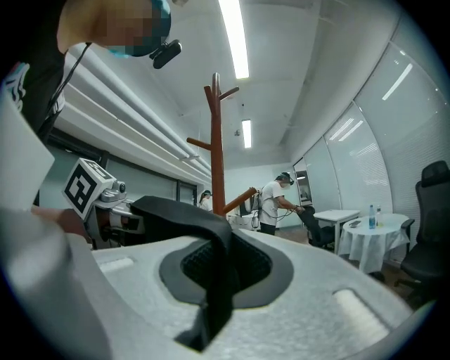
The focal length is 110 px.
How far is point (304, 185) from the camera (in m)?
3.408
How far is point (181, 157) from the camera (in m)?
1.876
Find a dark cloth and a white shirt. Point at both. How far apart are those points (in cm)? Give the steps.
Dark cloth: at (268, 229), depth: about 151.4 cm
White shirt: at (272, 190), depth: about 159.6 cm
Gap across the image: about 61.2 cm
Depth gap = 159.6 - 151.4 = 8.2 cm
Total distance = sqrt(gap across the image^2 + depth gap^2) = sqrt(61.2^2 + 8.2^2) = 61.7 cm
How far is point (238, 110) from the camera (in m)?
2.500
